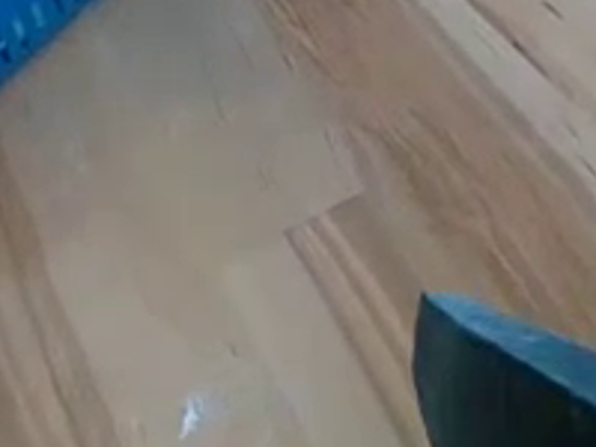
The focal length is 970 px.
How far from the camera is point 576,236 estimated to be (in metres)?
0.220

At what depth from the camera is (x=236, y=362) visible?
0.213m

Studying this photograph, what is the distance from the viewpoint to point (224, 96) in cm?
25.4

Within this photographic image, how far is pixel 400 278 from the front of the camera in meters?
0.219

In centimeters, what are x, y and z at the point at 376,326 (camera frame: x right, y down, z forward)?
(1.5, 2.1, 21.4)

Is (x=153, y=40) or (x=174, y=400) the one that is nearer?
(x=174, y=400)

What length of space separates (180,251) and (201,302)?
0.015m

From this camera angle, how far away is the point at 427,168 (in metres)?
0.234

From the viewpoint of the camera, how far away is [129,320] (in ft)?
0.725

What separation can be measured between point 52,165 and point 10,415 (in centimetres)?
7.0

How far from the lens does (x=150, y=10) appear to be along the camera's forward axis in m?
0.276

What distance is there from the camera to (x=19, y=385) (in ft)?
0.704

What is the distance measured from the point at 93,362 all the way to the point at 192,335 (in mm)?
23

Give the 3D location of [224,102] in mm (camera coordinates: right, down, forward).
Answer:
(-20, -31, 253)

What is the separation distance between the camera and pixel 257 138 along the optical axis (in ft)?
0.804

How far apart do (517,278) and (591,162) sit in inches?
1.32

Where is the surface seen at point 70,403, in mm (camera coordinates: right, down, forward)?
(-50, 40, 211)

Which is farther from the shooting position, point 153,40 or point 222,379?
point 153,40

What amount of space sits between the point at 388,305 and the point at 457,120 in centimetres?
5.1
